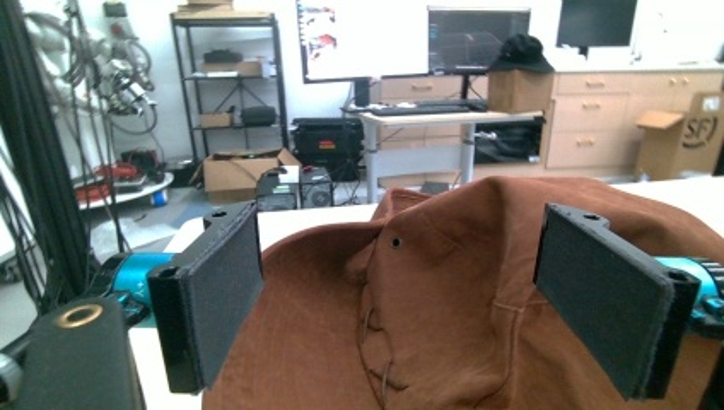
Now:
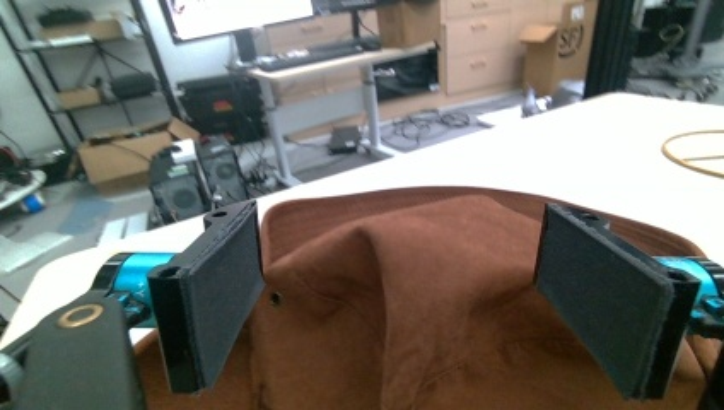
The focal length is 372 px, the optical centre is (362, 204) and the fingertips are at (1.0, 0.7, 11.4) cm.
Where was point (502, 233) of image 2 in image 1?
[618, 201]
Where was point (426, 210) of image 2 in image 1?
[547, 178]
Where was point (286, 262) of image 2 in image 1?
[415, 206]
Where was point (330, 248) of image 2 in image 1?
[460, 193]
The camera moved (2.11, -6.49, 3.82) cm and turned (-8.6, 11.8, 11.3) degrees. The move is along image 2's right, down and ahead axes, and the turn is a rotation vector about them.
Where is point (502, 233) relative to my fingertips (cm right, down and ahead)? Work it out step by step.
Match in image 1: (618, 201)
Lens distortion: small
With the camera's turn undone = (618, 201) rotated by (8.6, -11.8, -11.3) degrees = (512, 109)
Shift in y = 109 - 233 = -124 px
Pixels from centre = 109 - 204 = -95 px
Depth = (focal length × move down - pixels from centre × move ahead) / shift = (372 × (-6.49) - (-95) × 3.82) / (-124) = (-2414.28 - (-362.9)) / (-124) = -2051.38 / (-124) = 16.5 cm
Right of the camera = (x - centre x) × depth / focal length = (502 - 362) × 16.5 / 372 = 6.2 cm
Down from the camera = (y - centre y) × depth / focal length = (233 - 204) × 16.5 / 372 = 1.3 cm
From the fingertips = (right, down, depth) - fingertips = (6.2, 1.3, 16.5) - (1.0, 0.7, 11.4) = (5.2, 0.6, 5.1) cm
Would the fingertips close on that exact spot? no
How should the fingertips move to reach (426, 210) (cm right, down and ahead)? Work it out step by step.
Match in image 1: (547, 178)
Lens distortion: small
With the camera's turn undone = (547, 178) rotated by (8.6, -11.8, -11.3) degrees = (450, 98)
Shift in y = 98 - 210 = -112 px
Pixels from centre = 98 - 204 = -106 px
Depth = (focal length × move down - pixels from centre × move ahead) / shift = (372 × (-6.49) - (-106) × 3.82) / (-112) = (-2414.28 - (-404.92)) / (-112) = -2009.36 / (-112) = 17.9 cm
Right of the camera = (x - centre x) × depth / focal length = (426 - 362) × 17.9 / 372 = 3.1 cm
Down from the camera = (y - centre y) × depth / focal length = (210 - 204) × 17.9 / 372 = 0.3 cm
From the fingertips = (right, down, depth) - fingertips = (3.1, 0.3, 17.9) - (1.0, 0.7, 11.4) = (2.1, -0.4, 6.5) cm
Would the fingertips close on that exact spot? no
